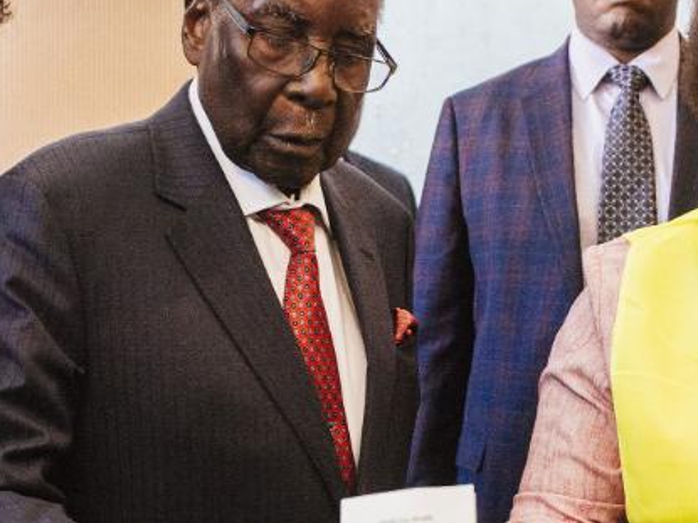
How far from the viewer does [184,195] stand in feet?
4.38

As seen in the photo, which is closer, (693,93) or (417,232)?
(693,93)

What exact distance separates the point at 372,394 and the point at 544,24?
7.25ft

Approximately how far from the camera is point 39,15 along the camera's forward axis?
2.58 m

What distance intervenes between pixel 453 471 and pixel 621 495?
111 centimetres

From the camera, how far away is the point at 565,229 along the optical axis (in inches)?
88.7

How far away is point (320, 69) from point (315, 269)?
0.21m

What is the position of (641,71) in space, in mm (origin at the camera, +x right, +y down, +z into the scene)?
(525, -340, 2384)

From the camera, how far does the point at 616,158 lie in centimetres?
233

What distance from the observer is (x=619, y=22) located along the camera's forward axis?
2425mm

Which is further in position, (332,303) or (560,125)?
(560,125)

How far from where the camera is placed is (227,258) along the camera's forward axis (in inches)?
51.9

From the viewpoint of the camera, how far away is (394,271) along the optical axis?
1607 mm

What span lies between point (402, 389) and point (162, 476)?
33cm

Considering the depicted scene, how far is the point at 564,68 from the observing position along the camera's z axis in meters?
2.43

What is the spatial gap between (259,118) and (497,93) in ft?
3.74

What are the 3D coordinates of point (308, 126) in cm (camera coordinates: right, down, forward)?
(-4, -14, 136)

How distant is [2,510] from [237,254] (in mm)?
365

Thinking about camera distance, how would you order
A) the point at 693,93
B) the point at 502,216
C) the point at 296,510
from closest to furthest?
the point at 296,510 → the point at 693,93 → the point at 502,216

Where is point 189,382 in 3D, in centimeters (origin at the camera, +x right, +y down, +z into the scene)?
(-15, 12, 125)

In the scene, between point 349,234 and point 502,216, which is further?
point 502,216

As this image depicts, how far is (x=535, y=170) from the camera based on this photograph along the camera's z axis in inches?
91.6

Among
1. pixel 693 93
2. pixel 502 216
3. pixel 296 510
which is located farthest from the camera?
pixel 502 216
